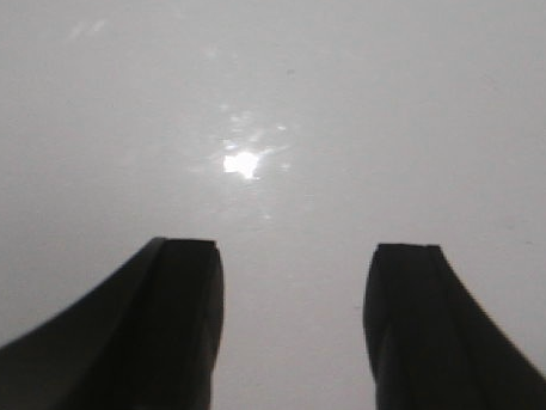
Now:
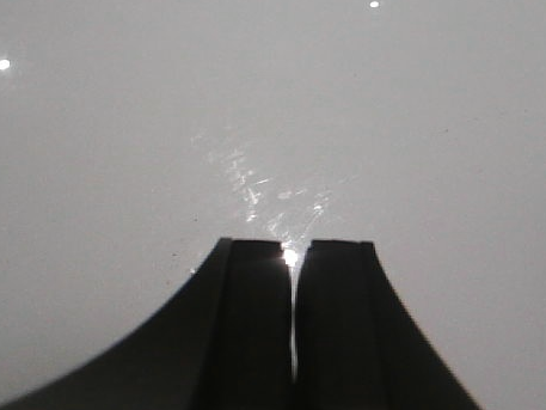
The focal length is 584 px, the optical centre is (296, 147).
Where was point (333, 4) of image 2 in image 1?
[215, 117]
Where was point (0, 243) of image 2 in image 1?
out of view
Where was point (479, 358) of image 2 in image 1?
out of view
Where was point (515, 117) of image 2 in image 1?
hidden
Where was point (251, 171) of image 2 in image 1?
hidden
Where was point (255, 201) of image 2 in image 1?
out of view
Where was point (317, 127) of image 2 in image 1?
hidden
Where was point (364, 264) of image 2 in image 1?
on the gripper
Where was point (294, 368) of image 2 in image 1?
on the gripper
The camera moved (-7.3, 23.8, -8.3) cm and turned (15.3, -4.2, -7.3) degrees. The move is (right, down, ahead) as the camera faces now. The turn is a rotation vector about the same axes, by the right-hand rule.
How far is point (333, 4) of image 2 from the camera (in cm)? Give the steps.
Same point in image 1: (215, 117)
Lens distortion: small
With the camera's turn undone = (215, 117) rotated by (-15.3, 4.2, 7.3) degrees = (252, 267)
Shift in y = 267 - 4 = 263 px
Pixels from centre = 267 - 147 = 120 px
Depth = (focal length × move down - pixels from centre × move ahead) / shift = (584 × 23.8 - 120 × (-8.3)) / 263 = (13899.2 - (-996)) / 263 = 14895.2 / 263 = 56.6 cm
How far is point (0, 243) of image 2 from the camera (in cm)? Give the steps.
Same point in image 1: out of view, so can't triangulate
Depth ≈ 42.6 cm
